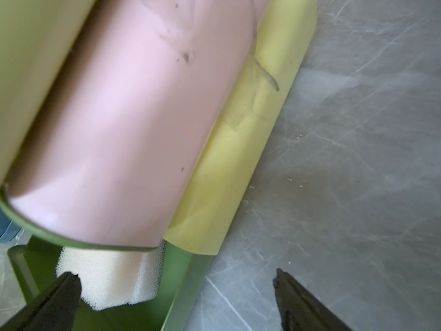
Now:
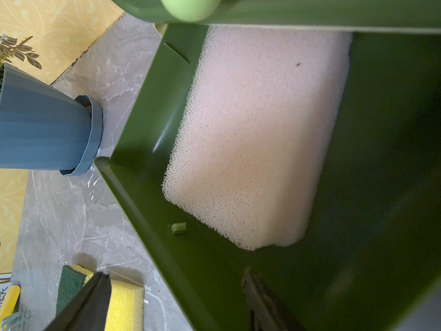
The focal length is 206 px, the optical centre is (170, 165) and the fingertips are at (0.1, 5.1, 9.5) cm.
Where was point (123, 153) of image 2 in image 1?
[36, 244]
